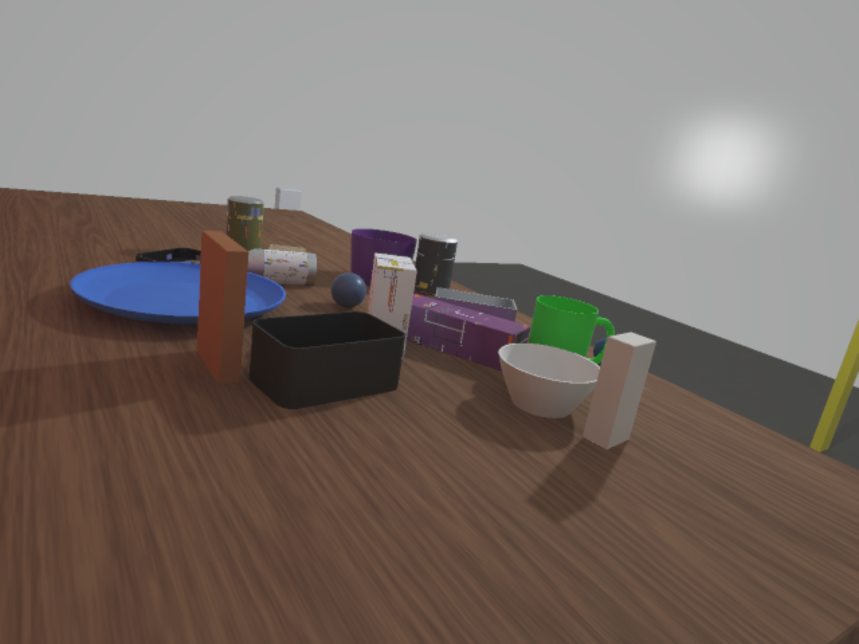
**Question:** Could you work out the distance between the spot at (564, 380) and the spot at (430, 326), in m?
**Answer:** 0.203

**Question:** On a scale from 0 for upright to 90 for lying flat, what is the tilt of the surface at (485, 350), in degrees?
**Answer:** 0

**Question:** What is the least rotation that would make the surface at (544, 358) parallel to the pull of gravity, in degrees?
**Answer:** 23

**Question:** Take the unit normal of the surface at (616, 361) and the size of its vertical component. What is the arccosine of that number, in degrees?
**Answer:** 90

